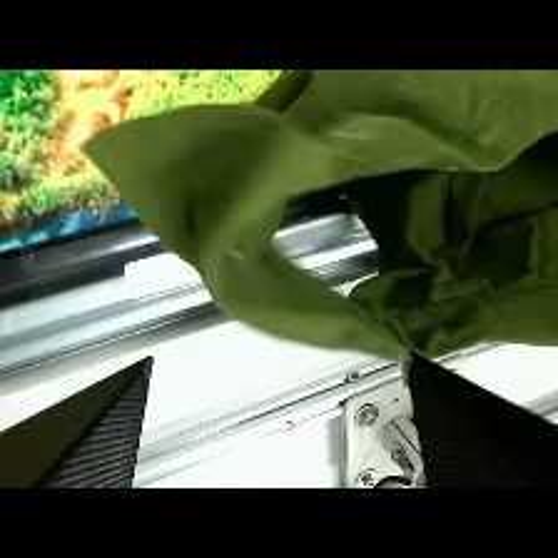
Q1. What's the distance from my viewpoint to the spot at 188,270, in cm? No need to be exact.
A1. About 33 cm

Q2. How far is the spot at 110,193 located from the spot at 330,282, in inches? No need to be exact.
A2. About 6 in

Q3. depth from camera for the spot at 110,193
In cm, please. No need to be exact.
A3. About 29 cm

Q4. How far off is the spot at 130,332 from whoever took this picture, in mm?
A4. About 335 mm

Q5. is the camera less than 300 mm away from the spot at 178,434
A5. No

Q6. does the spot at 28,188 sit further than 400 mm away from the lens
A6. No

